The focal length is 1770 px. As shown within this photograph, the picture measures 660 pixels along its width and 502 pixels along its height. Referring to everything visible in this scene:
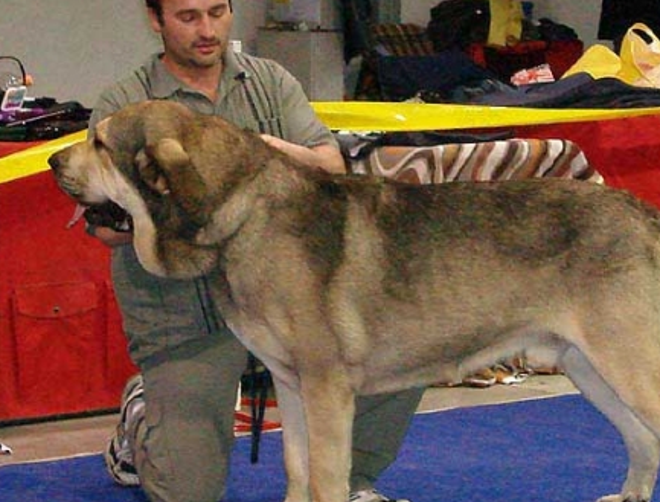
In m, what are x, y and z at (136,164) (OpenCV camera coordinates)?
(-0.47, -0.21, 4.28)

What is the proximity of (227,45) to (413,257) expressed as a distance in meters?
0.92

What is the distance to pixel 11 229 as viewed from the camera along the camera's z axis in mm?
6010

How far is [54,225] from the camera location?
20.0ft

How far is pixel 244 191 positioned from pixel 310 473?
0.73m

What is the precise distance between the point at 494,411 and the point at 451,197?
204 cm

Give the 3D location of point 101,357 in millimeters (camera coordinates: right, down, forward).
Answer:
(-810, 378, 6267)

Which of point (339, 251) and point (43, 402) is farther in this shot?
point (43, 402)

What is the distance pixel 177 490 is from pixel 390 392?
65cm

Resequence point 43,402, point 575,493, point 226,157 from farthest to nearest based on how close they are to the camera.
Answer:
point 43,402, point 575,493, point 226,157

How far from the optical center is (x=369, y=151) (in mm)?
6594

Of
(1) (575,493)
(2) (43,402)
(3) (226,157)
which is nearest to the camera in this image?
(3) (226,157)

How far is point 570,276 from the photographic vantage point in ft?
14.6

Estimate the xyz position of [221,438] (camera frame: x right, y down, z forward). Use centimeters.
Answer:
(-30, 53, 495)

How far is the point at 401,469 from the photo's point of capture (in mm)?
5542

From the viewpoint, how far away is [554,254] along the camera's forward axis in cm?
445

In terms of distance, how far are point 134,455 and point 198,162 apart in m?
1.17

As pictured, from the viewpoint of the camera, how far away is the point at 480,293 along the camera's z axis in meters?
4.45

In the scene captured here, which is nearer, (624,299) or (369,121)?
(624,299)

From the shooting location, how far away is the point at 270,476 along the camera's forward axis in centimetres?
544

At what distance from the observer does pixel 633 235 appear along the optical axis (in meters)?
4.45

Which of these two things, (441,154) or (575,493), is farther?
(441,154)

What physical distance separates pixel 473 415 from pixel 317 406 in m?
2.06
